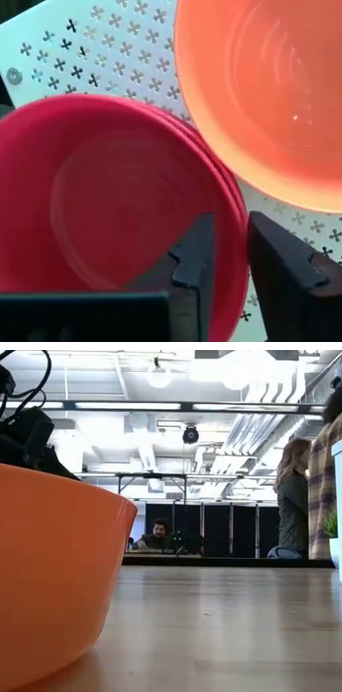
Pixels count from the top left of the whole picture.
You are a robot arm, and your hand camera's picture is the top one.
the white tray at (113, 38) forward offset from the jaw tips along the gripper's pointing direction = 8.9 cm
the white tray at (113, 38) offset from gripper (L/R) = 6.1 cm left
